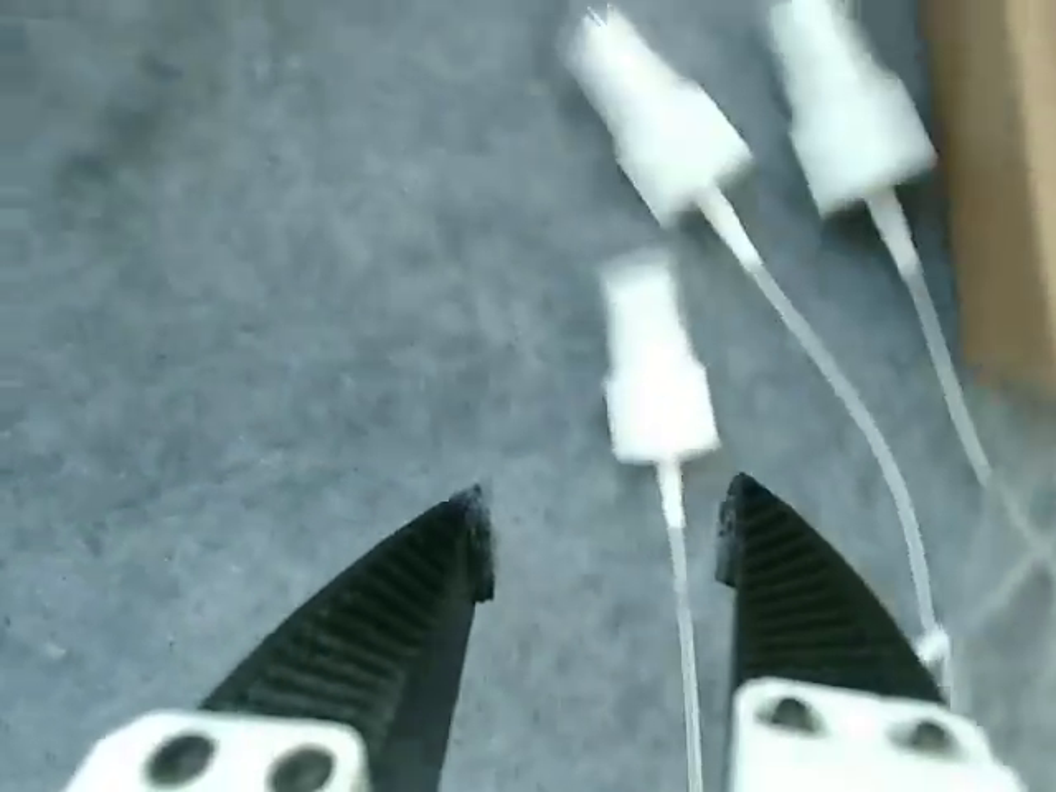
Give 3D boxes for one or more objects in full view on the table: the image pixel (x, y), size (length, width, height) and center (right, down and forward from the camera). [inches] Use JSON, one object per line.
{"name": "white cable connector", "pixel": [672, 142], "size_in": [1.7, 0.8, 0.8], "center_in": [1.0, -2.3, 6.0]}

